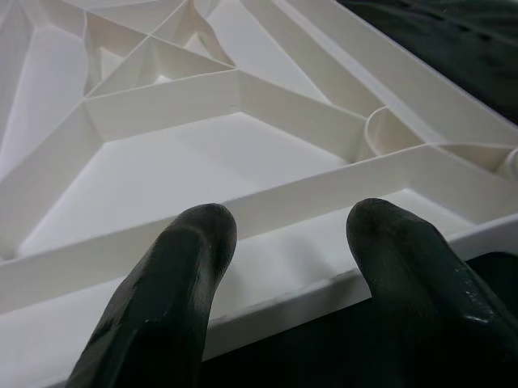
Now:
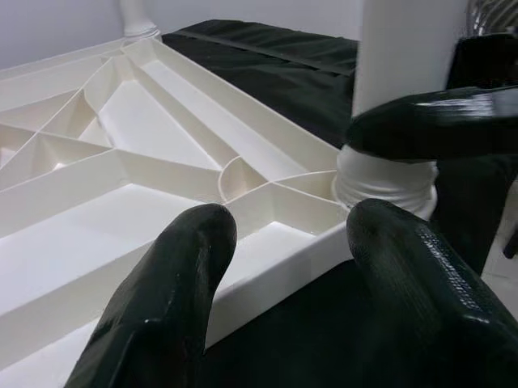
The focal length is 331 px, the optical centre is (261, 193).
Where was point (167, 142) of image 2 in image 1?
[279, 74]
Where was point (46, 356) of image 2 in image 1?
hidden
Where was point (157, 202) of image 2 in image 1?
[271, 139]
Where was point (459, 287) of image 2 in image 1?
on the gripper
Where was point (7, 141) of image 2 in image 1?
[111, 40]
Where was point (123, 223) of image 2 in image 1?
[235, 155]
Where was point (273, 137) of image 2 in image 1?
[407, 91]
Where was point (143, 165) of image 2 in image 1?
[265, 94]
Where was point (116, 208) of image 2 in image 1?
[227, 136]
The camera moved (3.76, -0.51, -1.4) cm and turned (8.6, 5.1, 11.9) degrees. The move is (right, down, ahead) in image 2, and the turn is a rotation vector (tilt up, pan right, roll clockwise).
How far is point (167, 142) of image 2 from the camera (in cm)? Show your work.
Match in image 1: (279, 74)
Lens distortion: small
Without the rotation = (279, 74) rotated by (-8.6, -5.1, -11.9) degrees = (231, 129)
Parallax in x = 231 − 167 = 64 px
Pixels from centre = 231 − 261 = -30 px
Depth = (focal length × move right − pixels from centre × move ahead) / parallax = (331 × 3.76 − (-30) × (-1.4)) / 64 = (1244.56 − 42) / 64 = 1202.56 / 64 = 18.8 cm
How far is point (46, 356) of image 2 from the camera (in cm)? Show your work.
Match in image 1: hidden, so can't triangulate
Depth by eye ≈ 9.9 cm
